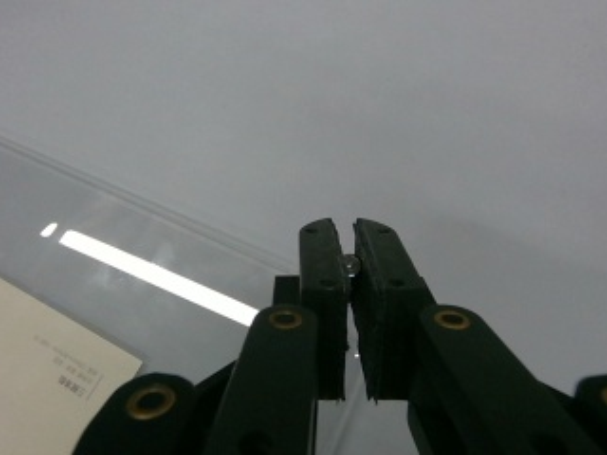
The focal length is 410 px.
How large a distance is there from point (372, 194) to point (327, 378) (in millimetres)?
107

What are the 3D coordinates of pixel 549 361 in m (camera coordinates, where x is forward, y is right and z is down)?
(0.145, 0.088, 0.048)

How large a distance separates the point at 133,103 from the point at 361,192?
11.7 centimetres

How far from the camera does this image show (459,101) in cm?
19.3

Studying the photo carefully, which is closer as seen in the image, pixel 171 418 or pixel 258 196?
pixel 171 418

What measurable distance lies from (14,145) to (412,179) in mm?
180

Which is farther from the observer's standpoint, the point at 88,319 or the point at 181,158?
the point at 181,158

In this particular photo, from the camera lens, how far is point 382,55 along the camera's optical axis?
0.21m

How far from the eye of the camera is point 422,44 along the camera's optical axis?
0.685 feet

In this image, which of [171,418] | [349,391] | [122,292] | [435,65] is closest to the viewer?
[171,418]

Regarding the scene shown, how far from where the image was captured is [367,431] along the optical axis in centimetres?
13.7

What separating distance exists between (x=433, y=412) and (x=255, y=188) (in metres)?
0.13

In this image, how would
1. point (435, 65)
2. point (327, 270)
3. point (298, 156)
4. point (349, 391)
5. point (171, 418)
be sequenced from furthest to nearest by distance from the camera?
point (435, 65) > point (298, 156) > point (349, 391) > point (327, 270) > point (171, 418)

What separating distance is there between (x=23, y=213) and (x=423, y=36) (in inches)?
8.09

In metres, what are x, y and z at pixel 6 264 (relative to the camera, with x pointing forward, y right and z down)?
(0.164, -0.118, 0.015)

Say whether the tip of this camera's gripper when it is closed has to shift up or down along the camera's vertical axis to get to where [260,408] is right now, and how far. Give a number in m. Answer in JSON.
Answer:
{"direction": "down", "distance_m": 0.016}

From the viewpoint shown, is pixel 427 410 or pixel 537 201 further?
pixel 537 201

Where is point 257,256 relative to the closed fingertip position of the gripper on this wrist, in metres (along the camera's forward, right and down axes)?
(0.051, -0.029, 0.005)

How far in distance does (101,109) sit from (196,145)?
0.05 meters

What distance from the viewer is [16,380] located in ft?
0.48

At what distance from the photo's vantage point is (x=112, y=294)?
0.16 m

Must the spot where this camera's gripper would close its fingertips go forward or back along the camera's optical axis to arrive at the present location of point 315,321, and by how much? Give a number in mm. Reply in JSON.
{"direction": "back", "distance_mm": 42}

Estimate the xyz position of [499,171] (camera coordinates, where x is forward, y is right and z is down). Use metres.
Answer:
(0.177, 0.085, -0.024)

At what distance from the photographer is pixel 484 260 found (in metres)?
0.16

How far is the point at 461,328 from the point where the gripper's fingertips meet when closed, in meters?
0.05

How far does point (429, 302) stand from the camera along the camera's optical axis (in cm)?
7.7

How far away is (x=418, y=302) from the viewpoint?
7.7 centimetres
